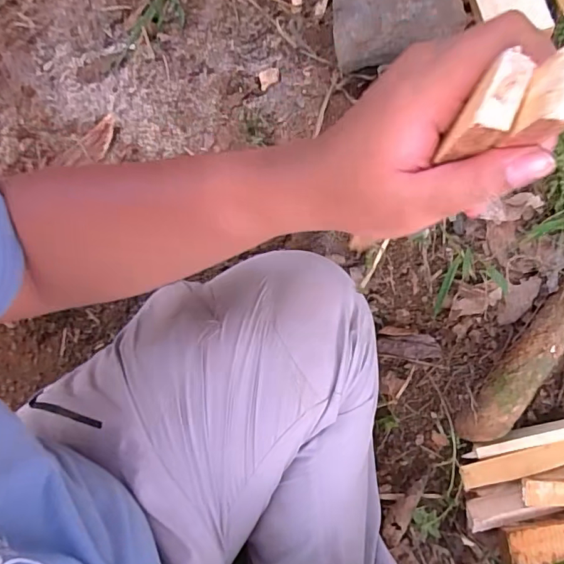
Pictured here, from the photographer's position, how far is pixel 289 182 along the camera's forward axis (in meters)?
0.282

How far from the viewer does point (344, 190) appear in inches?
10.17

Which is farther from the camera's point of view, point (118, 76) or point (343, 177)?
point (118, 76)

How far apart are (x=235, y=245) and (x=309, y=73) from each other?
1.006 ft

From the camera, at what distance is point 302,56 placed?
1.850ft

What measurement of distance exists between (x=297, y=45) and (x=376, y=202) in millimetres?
386

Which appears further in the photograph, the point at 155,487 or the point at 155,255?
the point at 155,487

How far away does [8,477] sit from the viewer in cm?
30.6

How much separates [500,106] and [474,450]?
464 mm

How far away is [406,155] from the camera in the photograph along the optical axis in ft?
0.761

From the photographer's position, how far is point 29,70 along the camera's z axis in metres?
0.664

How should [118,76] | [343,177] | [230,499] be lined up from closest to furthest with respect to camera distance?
[343,177] < [230,499] < [118,76]

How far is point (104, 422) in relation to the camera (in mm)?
446

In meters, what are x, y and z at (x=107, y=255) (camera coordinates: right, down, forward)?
(-0.113, -0.014, 0.353)

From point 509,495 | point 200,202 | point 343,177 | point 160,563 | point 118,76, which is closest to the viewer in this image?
point 343,177

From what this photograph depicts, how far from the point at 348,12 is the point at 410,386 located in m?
0.393

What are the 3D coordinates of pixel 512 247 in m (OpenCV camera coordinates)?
(0.254, -0.038, 0.503)

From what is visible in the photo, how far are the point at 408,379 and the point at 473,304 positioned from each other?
11.6cm

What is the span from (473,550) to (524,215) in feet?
1.358

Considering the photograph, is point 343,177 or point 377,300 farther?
point 377,300

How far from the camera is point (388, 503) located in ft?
1.794

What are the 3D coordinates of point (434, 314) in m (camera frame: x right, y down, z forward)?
(0.180, 0.039, 0.542)

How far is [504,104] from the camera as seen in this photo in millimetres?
191
